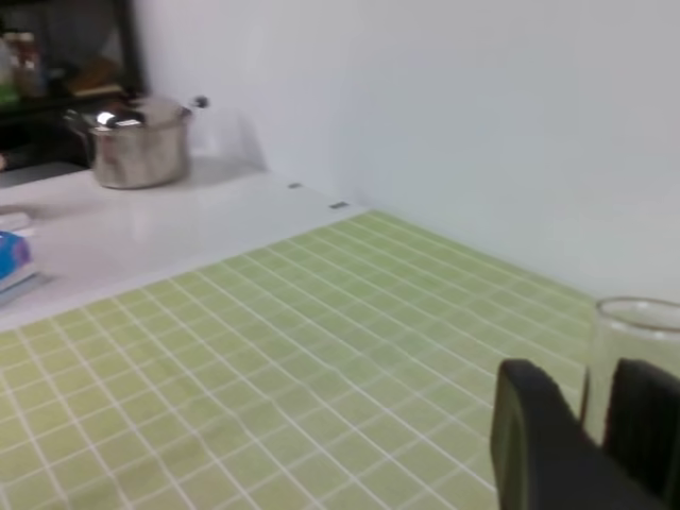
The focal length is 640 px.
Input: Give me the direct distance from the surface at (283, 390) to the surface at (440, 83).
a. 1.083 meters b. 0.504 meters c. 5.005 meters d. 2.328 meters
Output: b
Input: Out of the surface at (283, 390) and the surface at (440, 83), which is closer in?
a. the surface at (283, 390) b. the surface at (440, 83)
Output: a
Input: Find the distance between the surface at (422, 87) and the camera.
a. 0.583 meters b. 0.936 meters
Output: b
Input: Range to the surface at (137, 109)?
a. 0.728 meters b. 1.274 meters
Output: b
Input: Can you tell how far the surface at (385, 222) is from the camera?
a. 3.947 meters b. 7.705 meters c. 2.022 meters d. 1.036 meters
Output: d
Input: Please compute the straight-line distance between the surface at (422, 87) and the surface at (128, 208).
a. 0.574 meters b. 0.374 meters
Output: a
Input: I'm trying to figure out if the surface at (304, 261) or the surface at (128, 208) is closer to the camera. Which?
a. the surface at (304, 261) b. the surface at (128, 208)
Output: a
